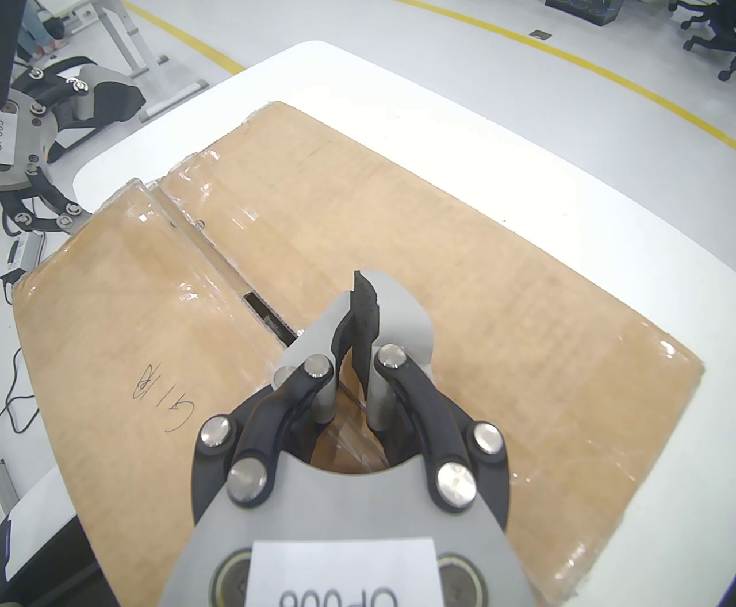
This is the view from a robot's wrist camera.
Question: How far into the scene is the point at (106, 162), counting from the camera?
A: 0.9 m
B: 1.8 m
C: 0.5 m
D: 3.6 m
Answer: C

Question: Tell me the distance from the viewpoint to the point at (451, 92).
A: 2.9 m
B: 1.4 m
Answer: B

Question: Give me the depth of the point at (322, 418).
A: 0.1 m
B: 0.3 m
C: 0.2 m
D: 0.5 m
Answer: A

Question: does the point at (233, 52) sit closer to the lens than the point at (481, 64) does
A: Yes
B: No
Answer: B

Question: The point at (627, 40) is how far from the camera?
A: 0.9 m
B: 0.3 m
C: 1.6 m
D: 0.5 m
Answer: C

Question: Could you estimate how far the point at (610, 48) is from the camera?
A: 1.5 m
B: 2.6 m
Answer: A

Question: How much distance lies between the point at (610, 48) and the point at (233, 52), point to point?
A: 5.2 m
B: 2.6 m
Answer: B

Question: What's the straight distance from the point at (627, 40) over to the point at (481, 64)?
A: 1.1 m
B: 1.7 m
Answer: A

